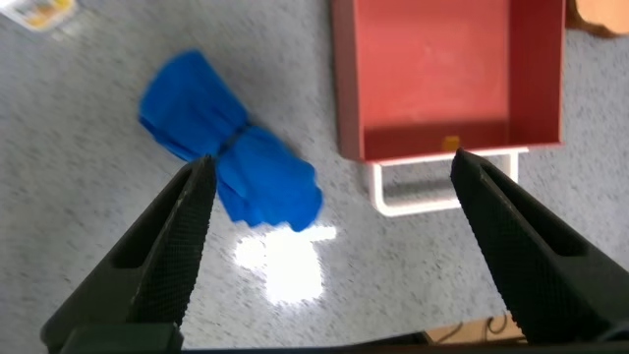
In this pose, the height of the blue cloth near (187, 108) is 6 centimeters.
